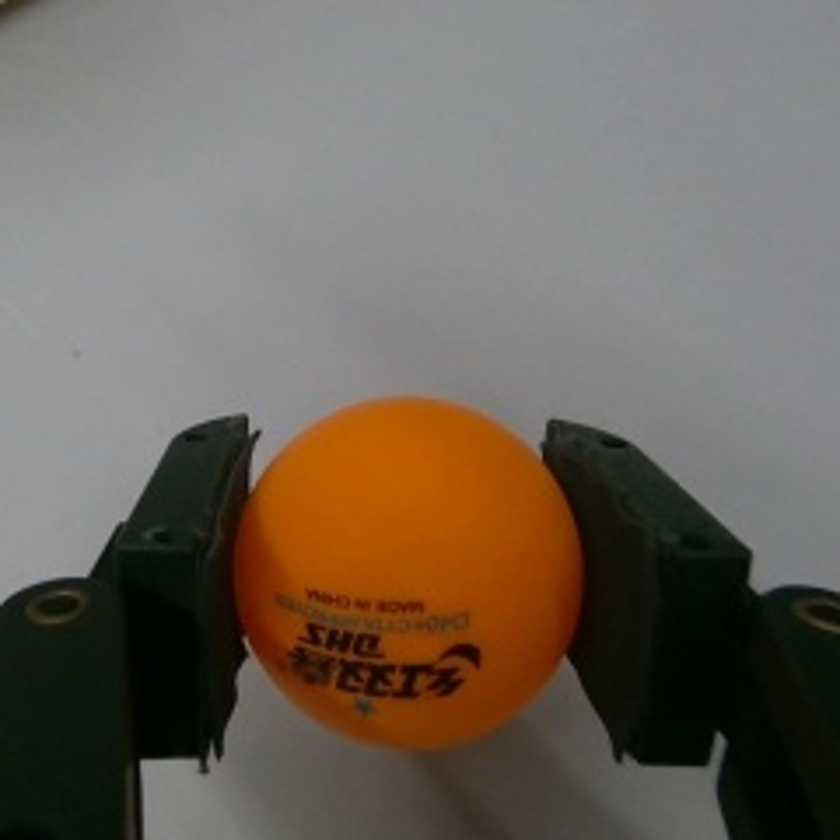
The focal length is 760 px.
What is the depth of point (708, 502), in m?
0.14
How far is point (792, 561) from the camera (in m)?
0.13
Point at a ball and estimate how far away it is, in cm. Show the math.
Pixel: (407, 540)
Opposite edges: (409, 397), (409, 747)
Apparent span = 747 - 397 = 350 px
Real span: about 3.1 cm
Depth = focal length * real span / apparent span = 760 * 3.1 / 350 = 6.7 cm
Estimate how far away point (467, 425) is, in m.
0.07
